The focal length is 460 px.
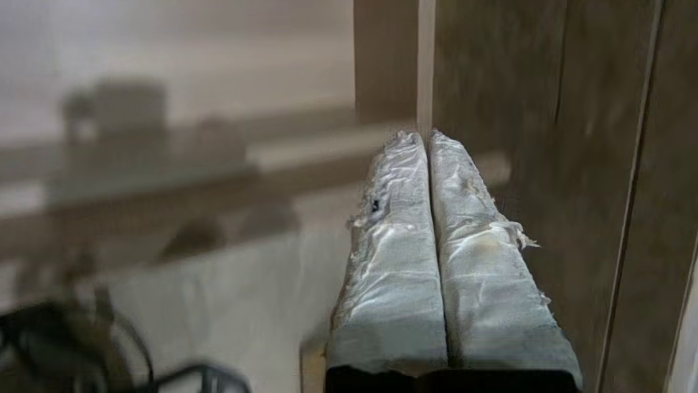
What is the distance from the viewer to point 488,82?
484 millimetres

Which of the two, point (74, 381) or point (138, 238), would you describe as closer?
point (138, 238)

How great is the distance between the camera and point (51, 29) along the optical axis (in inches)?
14.37

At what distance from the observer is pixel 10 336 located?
46.9cm

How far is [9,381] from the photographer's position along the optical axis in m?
0.461

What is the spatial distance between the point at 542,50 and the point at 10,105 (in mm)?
443

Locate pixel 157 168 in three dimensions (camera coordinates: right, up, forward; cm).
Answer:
(-13.3, 2.0, 33.4)

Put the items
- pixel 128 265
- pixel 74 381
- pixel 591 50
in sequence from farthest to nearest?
pixel 74 381, pixel 591 50, pixel 128 265

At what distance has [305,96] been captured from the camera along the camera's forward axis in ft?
1.556

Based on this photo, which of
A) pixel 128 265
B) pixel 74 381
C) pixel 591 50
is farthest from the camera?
pixel 74 381

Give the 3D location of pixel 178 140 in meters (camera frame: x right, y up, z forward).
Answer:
(-0.139, 0.047, 0.391)

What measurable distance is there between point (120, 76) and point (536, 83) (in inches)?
14.64

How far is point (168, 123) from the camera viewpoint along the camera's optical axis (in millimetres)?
422

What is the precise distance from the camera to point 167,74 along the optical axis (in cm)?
41.0

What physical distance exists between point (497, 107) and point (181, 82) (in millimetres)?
314

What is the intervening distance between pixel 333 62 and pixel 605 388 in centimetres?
43.0

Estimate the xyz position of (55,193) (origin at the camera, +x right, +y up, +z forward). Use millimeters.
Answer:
(-186, 2, 309)

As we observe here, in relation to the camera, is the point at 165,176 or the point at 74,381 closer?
the point at 165,176

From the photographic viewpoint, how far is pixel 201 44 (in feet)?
1.364

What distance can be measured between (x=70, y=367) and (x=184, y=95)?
32.0cm

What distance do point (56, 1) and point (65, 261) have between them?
8.74 inches

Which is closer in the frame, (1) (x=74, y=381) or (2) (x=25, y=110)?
(2) (x=25, y=110)

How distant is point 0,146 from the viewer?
37.1cm
